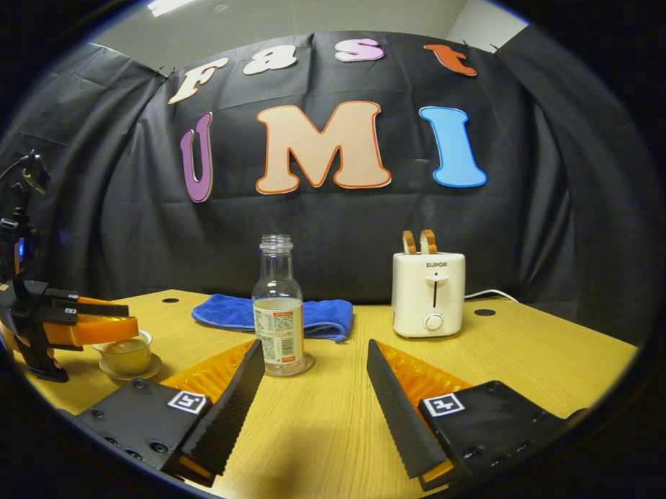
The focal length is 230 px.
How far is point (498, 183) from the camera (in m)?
0.495
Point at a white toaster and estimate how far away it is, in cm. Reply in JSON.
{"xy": [428, 293], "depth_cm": 34.5}
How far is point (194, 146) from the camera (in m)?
0.682
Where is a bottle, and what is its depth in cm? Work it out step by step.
Pixel: (278, 318)
Opposite edges: (253, 309), (302, 302)
Span in pixels = sqrt((302 - 253)^2 + (309 - 302)^2) = 49 px
True span ≈ 5.7 cm
Depth = focal length * true span / span in pixels = 230 * 5.7 / 49 = 26.8 cm
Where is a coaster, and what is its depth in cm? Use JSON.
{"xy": [303, 365], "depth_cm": 27.5}
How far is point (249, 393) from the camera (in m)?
0.097
